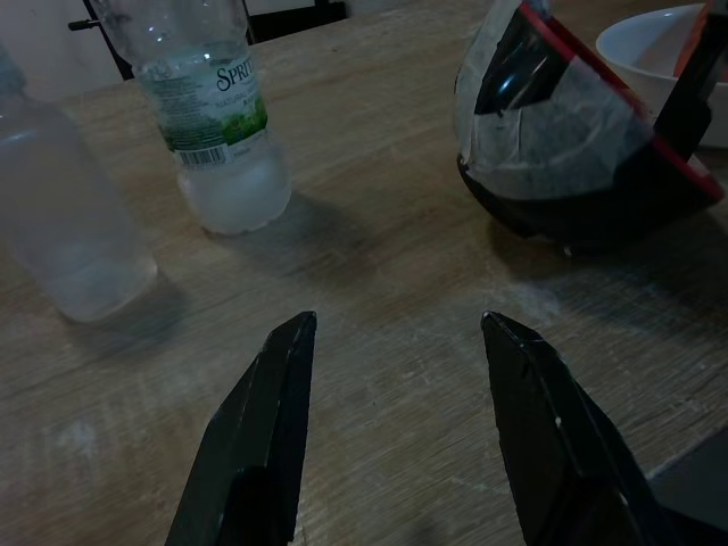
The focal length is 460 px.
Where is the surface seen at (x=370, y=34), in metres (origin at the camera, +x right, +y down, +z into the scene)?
(0.005, -0.305, 0.562)

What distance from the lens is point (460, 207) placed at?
25.8 cm

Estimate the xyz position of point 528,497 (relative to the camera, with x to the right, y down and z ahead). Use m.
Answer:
(0.028, 0.039, 0.079)

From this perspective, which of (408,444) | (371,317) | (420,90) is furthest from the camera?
(420,90)

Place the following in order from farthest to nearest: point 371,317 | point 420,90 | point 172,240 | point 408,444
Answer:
point 420,90
point 172,240
point 371,317
point 408,444

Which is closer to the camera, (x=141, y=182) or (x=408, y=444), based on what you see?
(x=408, y=444)

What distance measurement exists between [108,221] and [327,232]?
0.366ft

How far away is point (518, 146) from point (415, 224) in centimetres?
8.8

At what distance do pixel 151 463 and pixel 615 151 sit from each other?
20.1 cm

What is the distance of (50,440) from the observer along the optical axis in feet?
0.594

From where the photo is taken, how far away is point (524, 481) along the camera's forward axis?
8.1 centimetres

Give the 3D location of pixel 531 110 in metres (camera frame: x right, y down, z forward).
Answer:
(0.060, -0.061, 0.163)

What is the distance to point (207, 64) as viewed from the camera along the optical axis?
21.3cm

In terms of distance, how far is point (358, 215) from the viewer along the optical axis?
26.6 centimetres

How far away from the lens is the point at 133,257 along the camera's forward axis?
0.773 feet

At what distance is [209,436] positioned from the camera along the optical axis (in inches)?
2.84

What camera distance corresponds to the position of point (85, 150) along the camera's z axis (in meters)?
0.210

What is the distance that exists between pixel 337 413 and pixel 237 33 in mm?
186

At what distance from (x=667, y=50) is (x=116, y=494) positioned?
0.400 meters

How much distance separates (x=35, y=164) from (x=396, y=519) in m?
0.202

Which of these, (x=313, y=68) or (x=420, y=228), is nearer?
(x=420, y=228)

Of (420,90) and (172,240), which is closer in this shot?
(172,240)

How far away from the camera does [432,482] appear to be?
0.149m
